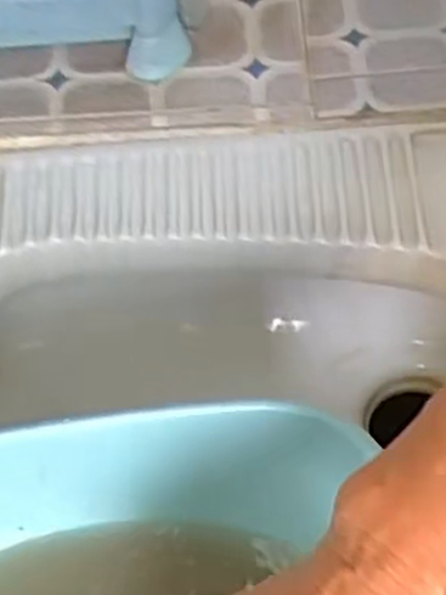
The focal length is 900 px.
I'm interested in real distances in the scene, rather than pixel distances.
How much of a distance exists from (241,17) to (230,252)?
0.709 feet

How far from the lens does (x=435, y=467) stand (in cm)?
29.9

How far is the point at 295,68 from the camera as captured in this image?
70.3cm

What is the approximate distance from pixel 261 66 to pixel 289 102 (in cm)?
4.2

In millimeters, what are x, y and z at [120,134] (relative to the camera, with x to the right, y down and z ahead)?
(-76, -120, 678)

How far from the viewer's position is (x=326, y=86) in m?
0.690

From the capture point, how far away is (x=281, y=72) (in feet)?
2.290

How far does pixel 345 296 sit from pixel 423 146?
12.0cm

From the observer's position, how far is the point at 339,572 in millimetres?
297

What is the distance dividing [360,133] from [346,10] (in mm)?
121

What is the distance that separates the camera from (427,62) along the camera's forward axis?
27.49 inches

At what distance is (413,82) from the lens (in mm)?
687

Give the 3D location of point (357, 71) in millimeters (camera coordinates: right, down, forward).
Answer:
(100, -167, 696)

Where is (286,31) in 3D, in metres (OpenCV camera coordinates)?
(0.048, -0.205, 0.724)

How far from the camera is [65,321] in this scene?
0.641 m

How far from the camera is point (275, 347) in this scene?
69.2 centimetres

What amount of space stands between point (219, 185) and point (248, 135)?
50 mm

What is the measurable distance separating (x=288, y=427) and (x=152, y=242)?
0.254m
